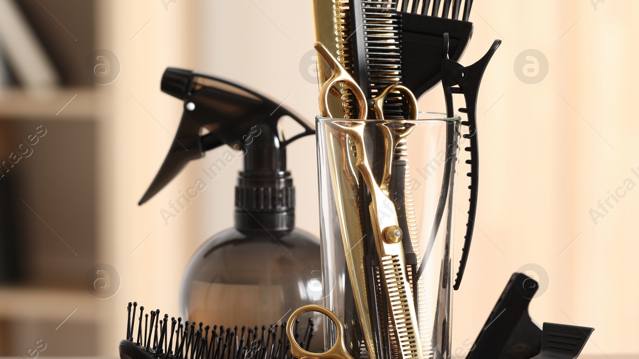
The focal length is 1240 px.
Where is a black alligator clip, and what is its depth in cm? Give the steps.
Position in the image: (468, 121)
Edge pixels: (448, 35), (454, 287)
Span in pixels = √((454 - 448)² + (287 - 35)²) = 252 px
True span ≈ 11.9 cm
Distance from the camera = focal length × true span / span in pixels = 1240 × 11.9 / 252 = 58.6 cm
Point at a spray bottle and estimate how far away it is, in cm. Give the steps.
Position in the image: (262, 207)
Edge pixels: (216, 78), (268, 325)
Span in pixels = √((268 - 216)² + (325 - 78)²) = 252 px
True span ≈ 13.5 cm
Distance from the camera = focal length × true span / span in pixels = 1240 × 13.5 / 252 = 66.4 cm
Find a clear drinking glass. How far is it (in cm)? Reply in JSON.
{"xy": [399, 275], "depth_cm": 57.5}
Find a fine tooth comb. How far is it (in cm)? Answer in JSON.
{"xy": [373, 82], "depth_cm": 58.3}
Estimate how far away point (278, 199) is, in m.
0.660
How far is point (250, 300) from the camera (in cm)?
65.6
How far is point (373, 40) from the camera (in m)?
0.581
